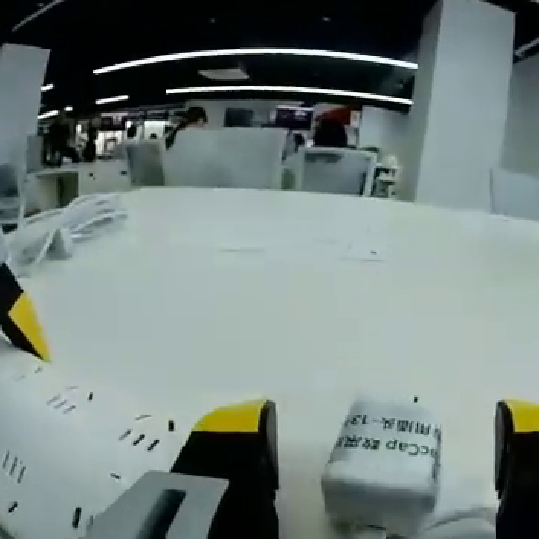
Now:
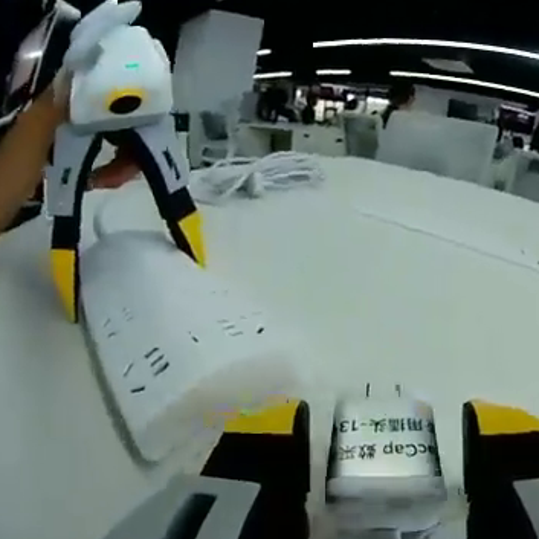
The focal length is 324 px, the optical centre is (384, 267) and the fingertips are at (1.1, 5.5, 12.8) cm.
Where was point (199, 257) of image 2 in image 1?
[41, 351]
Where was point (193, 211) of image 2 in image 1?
[20, 293]
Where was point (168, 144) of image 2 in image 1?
out of view
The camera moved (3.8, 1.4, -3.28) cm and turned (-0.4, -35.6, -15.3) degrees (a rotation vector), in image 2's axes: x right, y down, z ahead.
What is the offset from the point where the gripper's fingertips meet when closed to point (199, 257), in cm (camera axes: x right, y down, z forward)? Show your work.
Match in image 1: (41, 351)
Lens distortion: too large to triangulate
Depth ≈ 21.9 cm
Right of the camera ≈ -14.2 cm
Down from the camera ≈ -0.8 cm
Offset = (right, down, depth) − fingertips = (-14.2, -0.8, 21.9) − (1.1, 5.5, 12.8) = (-15.3, -6.3, 9.1) cm
If I closed now, would that point be between the fingertips? no
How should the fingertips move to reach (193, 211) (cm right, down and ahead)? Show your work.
Match in image 1: (20, 293)
Lens distortion: too large to triangulate
Depth ≈ 21.7 cm
Right of the camera ≈ -14.9 cm
Down from the camera ≈ -4.4 cm
Offset = (right, down, depth) − fingertips = (-14.9, -4.4, 21.7) − (1.1, 5.5, 12.8) = (-16.0, -9.9, 8.9) cm
If I closed now, would that point be between the fingertips? no
